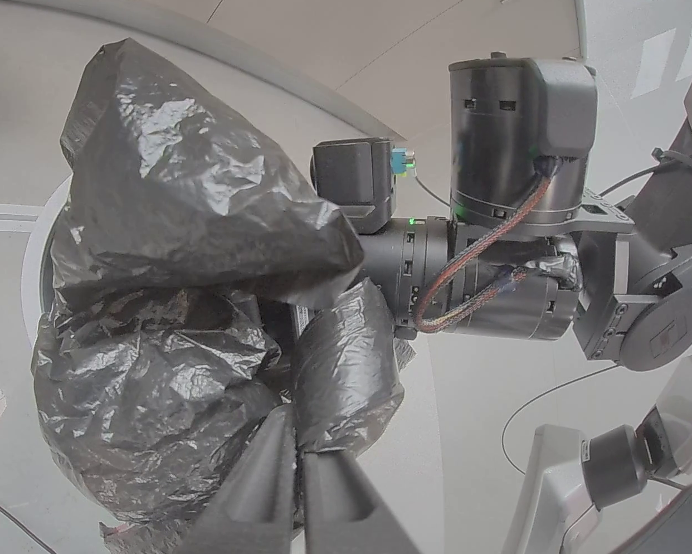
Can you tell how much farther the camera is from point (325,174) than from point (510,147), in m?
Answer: Approx. 0.037 metres.
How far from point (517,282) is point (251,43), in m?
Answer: Approx. 0.669 metres.
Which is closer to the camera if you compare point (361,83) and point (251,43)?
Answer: Point (251,43).
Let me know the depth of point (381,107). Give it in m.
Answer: Approx. 0.798 metres.
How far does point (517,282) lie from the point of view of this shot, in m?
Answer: Approx. 0.117 metres.
